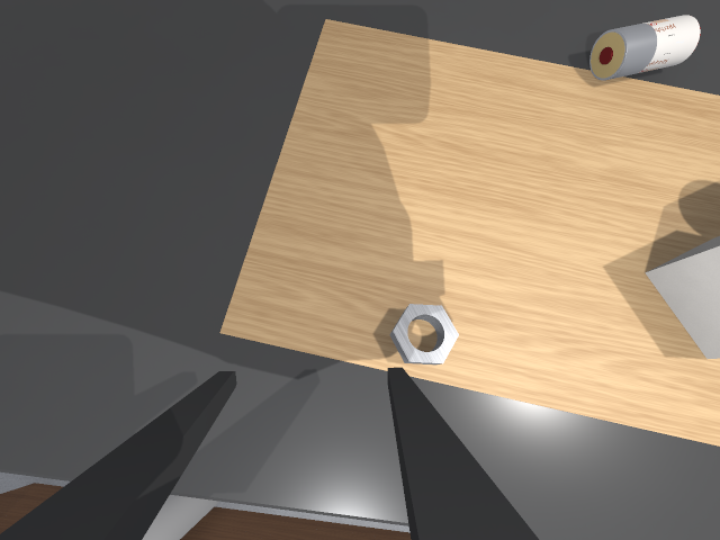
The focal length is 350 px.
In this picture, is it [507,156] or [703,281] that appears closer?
[703,281]

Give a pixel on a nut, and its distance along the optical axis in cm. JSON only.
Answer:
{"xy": [440, 327], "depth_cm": 20.1}

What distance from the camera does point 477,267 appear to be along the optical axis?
22.6cm

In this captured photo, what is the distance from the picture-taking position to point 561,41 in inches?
11.32

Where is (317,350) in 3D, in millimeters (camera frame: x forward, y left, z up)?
(207, 25, -47)

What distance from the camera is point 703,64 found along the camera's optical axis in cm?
28.5

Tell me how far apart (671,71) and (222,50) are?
1.174 ft

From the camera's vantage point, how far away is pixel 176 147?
245 mm

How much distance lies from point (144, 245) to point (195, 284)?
1.70 inches

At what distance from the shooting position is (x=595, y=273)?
0.23 m

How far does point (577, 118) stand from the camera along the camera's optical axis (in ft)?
0.86

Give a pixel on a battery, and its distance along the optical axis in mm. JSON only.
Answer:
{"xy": [644, 47], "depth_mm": 248}

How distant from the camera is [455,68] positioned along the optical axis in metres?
0.27

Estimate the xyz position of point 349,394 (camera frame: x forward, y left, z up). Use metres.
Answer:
(0.200, 0.006, -0.071)

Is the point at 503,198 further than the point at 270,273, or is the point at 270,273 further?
the point at 503,198

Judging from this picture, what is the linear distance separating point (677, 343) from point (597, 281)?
0.06 m

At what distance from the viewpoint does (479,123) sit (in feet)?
0.85

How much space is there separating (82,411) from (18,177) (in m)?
0.16
